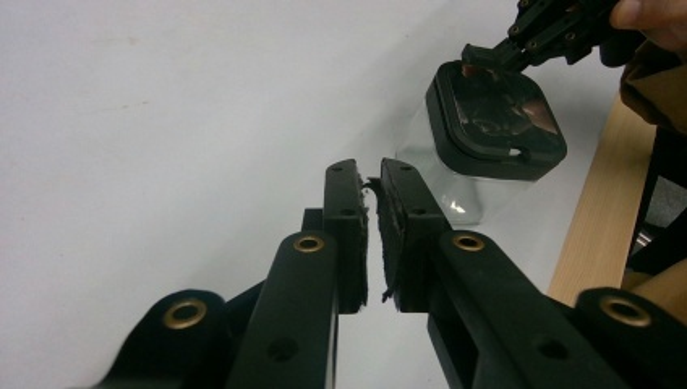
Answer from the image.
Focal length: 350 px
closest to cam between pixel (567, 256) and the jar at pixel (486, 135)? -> the jar at pixel (486, 135)
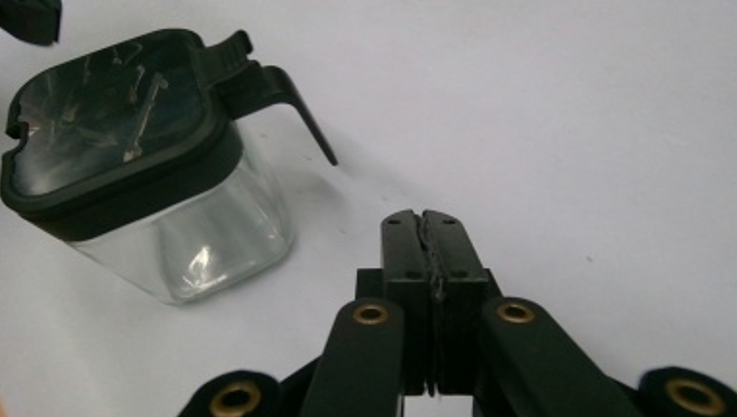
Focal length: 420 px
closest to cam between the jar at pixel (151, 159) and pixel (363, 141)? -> the jar at pixel (151, 159)
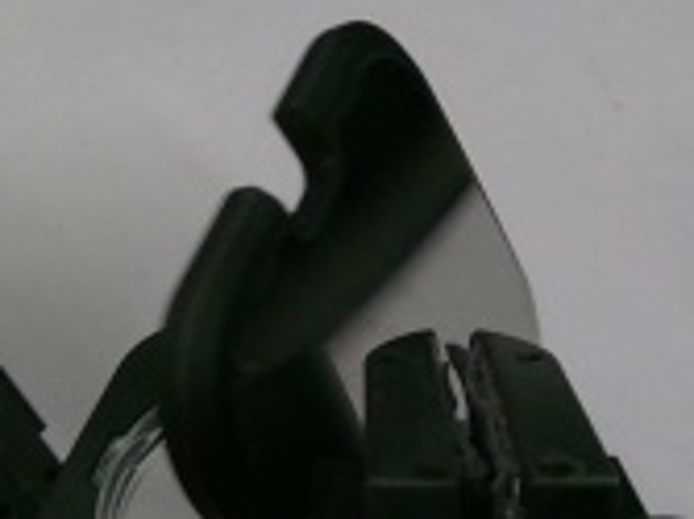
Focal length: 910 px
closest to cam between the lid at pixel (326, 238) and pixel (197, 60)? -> the lid at pixel (326, 238)
